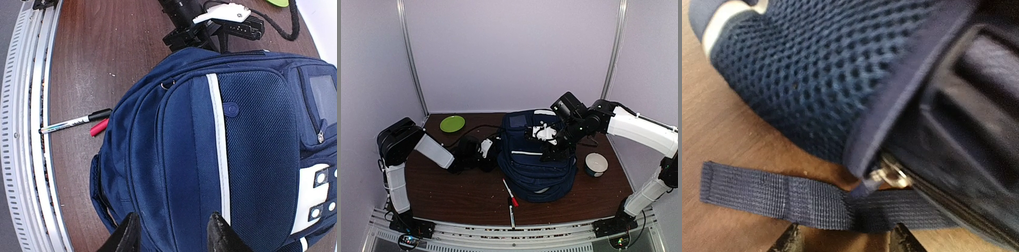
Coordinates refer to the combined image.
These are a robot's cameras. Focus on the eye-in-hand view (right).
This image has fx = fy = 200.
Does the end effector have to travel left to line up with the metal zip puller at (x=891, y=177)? nope
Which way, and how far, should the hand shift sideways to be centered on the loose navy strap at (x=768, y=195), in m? left by 0.044
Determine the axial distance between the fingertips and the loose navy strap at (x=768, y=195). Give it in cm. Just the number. 1.6
